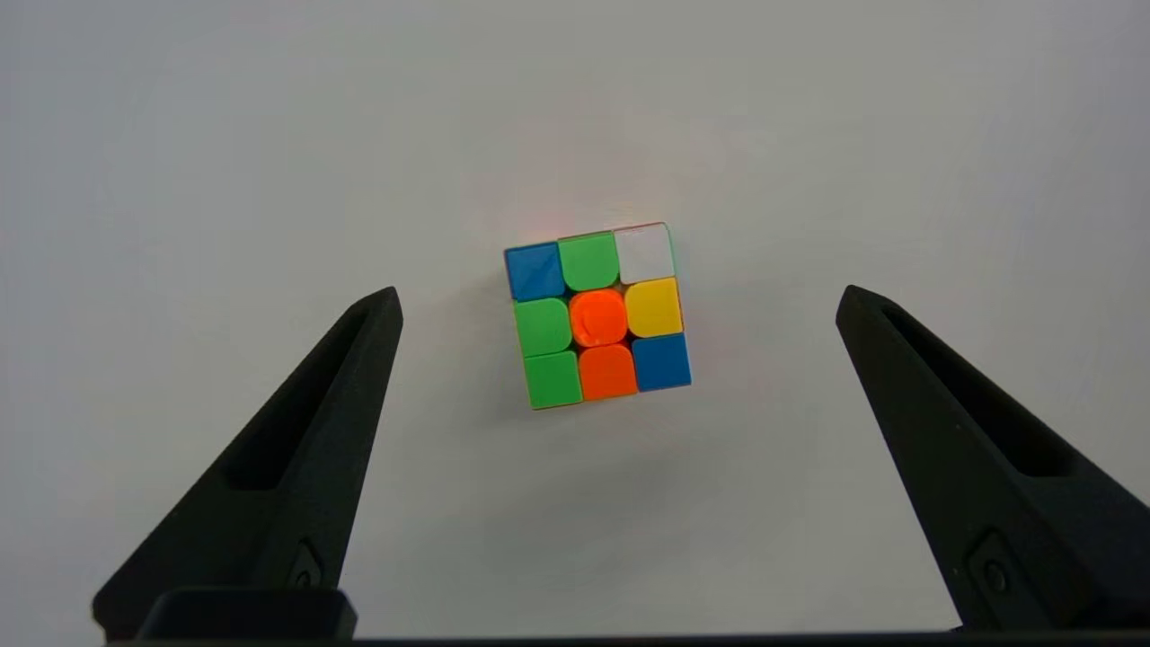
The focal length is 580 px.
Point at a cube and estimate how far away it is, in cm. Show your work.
Pixel: (597, 308)
Endpoints: (585, 233), (612, 397)
Apparent span = √((612 - 585)² + (397 - 233)²) = 166 px
Real span ≈ 5.6 cm
Depth = focal length · real span / apparent span = 580 · 5.6 / 166 = 19.6 cm
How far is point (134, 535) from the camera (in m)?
0.267
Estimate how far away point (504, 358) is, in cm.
25.6
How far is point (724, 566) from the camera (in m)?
0.262
